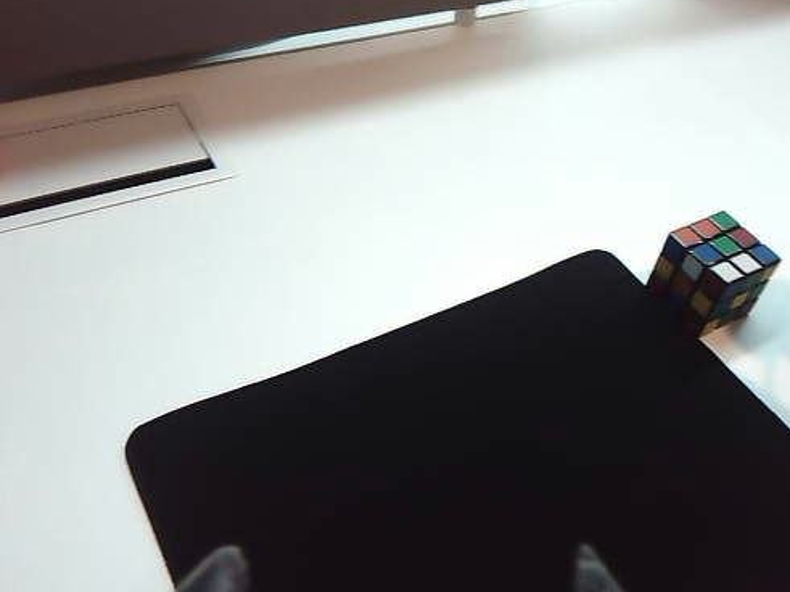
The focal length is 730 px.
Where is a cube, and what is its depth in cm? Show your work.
Position in the image: (711, 272)
Edges: (675, 313), (746, 229)
Size in the image = sqrt((746 - 675)**2 + (313 - 229)**2) = 110 px
Real size ~ 7.7 cm
Depth = focal length * real size / size in the image = 730 * 7.7 / 110 = 51.1 cm
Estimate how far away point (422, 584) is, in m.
0.377
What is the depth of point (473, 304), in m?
0.513
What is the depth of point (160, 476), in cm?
39.8
